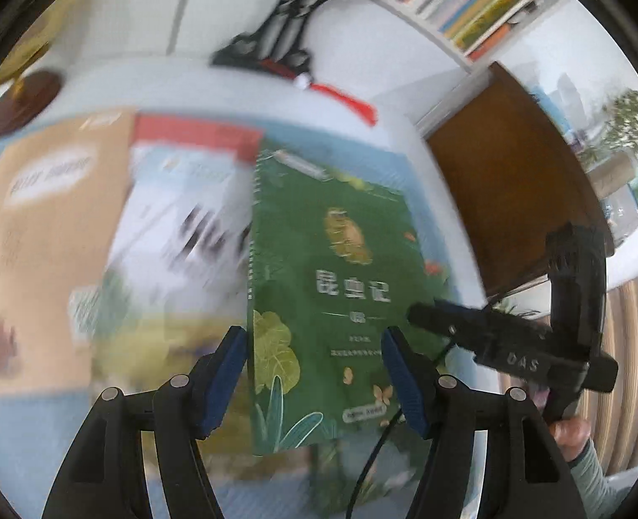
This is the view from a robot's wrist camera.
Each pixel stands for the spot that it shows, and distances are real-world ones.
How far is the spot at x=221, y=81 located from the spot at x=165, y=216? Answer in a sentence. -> The actual distance between the spot at x=221, y=81 and the spot at x=165, y=216 is close to 8.0 inches.
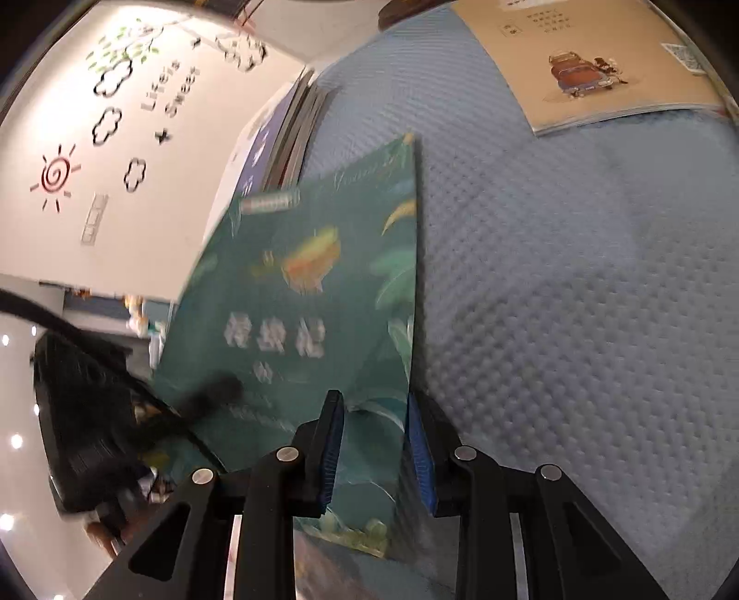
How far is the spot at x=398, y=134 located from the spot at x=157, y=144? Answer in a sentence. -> The actual distance between the spot at x=398, y=134 and the spot at x=157, y=144 is close to 56.0 inches.
